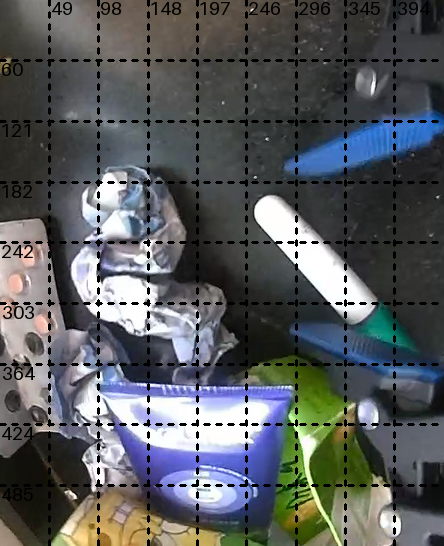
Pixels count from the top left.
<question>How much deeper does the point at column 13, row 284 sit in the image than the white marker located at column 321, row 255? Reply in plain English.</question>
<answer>The offset in depth of the point at column 13, row 284 relative to the white marker located at column 321, row 255 is 3 centimetres.</answer>
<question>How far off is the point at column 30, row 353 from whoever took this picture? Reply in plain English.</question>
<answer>Relative to the camera, the point at column 30, row 353 sits at a depth of 16 centimetres.</answer>
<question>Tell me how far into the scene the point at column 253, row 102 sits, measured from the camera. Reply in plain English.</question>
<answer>The point at column 253, row 102 sits 12 centimetres from the camera.</answer>
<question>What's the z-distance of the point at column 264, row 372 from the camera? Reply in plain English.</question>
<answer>From where the picture was taken, the point at column 264, row 372 is about 12 centimetres away.</answer>
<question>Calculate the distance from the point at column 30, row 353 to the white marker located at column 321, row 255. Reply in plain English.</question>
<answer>The 3D distance between the point at column 30, row 353 and the white marker located at column 321, row 255 comes to 13 centimetres.</answer>
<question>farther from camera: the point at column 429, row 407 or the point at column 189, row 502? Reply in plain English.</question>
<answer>Measured from the camera, the farther of the point at column 429, row 407 and the point at column 189, row 502 is the point at column 189, row 502.</answer>
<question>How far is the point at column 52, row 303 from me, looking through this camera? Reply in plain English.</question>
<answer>The point at column 52, row 303 lies at roughly 15 centimetres from the camera.</answer>
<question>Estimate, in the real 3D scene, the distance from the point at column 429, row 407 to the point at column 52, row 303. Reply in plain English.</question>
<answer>The point at column 52, row 303 lies at a distance from the point at column 429, row 407 of about 14 centimetres.</answer>
